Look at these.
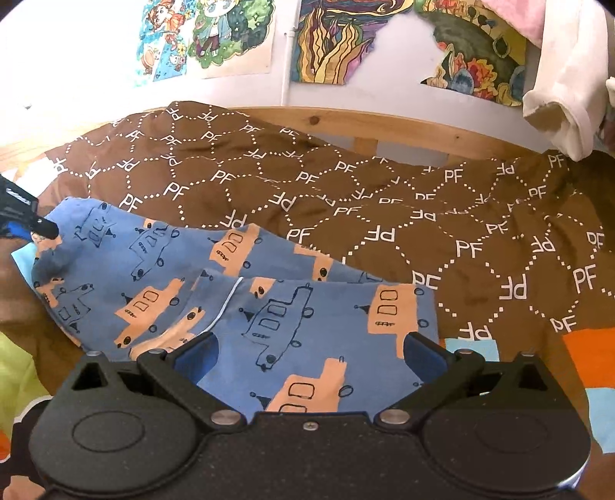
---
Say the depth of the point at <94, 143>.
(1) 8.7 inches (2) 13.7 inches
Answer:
2
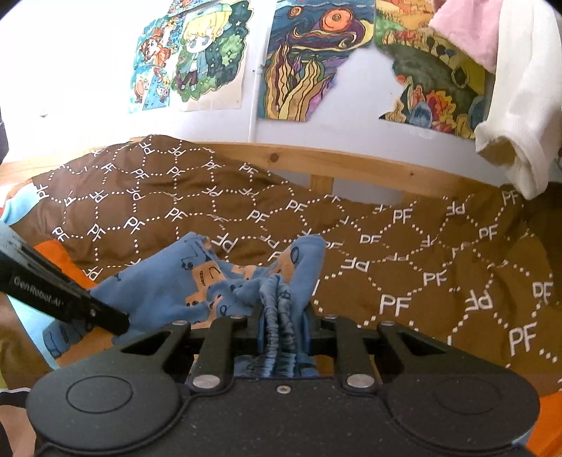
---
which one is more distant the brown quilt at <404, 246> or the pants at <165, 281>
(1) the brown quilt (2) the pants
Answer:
1
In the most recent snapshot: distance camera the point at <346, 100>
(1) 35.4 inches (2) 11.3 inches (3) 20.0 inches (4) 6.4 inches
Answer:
3
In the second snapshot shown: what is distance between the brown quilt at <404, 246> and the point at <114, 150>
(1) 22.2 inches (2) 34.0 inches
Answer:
1
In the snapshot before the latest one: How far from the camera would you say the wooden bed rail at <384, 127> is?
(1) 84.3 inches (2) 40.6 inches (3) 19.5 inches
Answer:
3
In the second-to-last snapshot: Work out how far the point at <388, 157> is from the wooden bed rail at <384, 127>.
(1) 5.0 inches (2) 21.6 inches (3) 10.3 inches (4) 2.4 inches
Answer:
4
